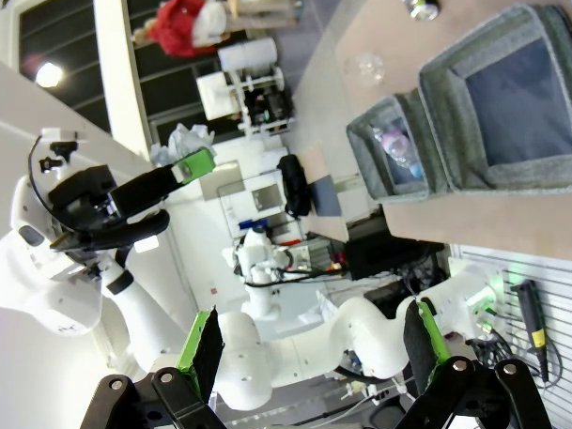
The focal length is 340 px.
[request] Work out how far the point at (137, 139) is from the camera's viewpoint. (Unit: m)
[reply] 5.48 m
[request] The point at (32, 86) is how far from the camera? (Unit: m)
[reply] 1.98 m
[request] Give the depth of the point at (316, 211) relative to the camera. (Unit: m)
[reply] 2.30 m
